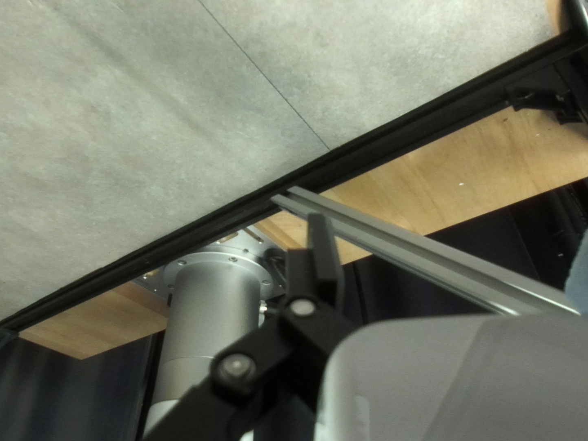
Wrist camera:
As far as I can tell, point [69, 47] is 28.3 centimetres from the camera.
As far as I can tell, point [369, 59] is 29.3 centimetres from the camera.
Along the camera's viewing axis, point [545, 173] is 37.9 centimetres out.
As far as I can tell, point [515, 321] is 8.4 centimetres from the camera.
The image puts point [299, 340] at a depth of 10.3 centimetres.
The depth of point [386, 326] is 8.4 centimetres.
